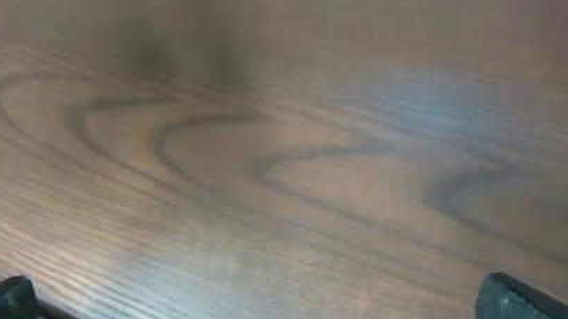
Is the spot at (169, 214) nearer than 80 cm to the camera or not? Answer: Yes.
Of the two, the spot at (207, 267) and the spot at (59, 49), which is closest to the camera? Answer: The spot at (207, 267).
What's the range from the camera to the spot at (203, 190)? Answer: 37.3 cm.
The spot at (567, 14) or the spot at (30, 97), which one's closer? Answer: The spot at (567, 14).
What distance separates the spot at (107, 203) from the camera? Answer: 38.4 cm.
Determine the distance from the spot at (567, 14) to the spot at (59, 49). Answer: 46.8 cm.
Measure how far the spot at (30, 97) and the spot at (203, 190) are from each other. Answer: 22.1 cm.
